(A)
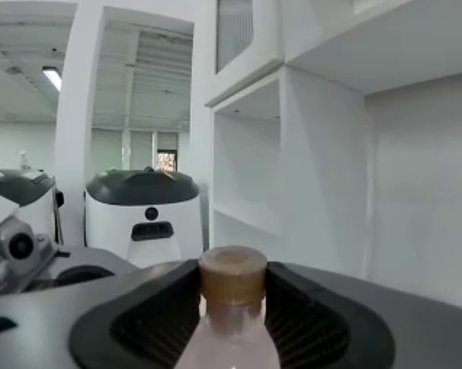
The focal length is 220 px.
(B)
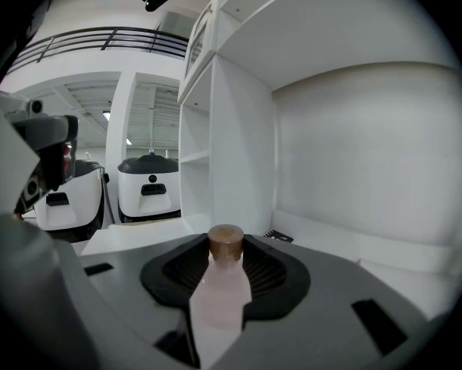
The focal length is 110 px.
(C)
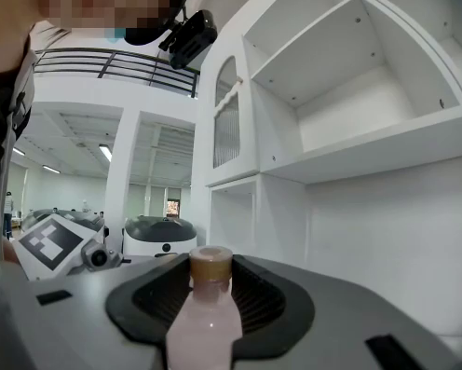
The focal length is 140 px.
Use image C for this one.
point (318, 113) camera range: 45.7 cm.
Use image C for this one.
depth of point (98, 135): 208.4 cm.
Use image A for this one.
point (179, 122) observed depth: 540.9 cm.
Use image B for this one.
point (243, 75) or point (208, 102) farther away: Point (208, 102).
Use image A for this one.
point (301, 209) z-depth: 32.6 cm.
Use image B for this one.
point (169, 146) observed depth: 462.9 cm.
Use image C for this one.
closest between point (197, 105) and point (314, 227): Point (314, 227).
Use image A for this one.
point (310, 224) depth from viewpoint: 33.8 cm.
